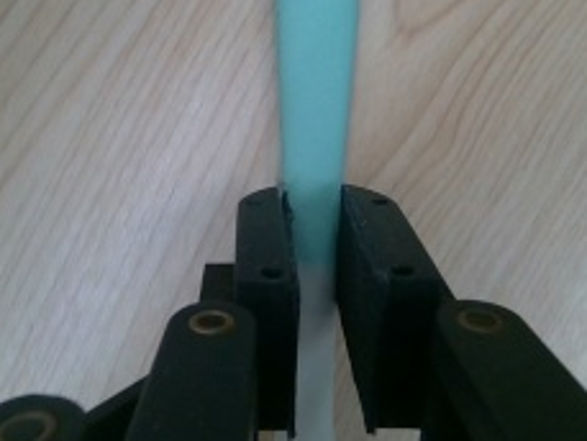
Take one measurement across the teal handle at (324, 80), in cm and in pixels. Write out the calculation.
True size ≈ 1.3 cm
Endpoints: (280, 80), (352, 80)
Apparent size = 352 − 280 = 72 px
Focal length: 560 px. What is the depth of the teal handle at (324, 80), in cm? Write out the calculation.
Depth = focal length × true size ÷ apparent size = 560 × 1.3 ÷ 72 = 10.1 cm
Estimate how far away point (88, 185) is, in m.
0.114
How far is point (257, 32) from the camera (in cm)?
11.6
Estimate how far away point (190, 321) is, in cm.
7.1
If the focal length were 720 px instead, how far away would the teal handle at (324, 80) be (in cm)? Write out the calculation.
Depth = focal length × true size ÷ apparent size = 720 × 1.3 ÷ 72 = 13.0 cm
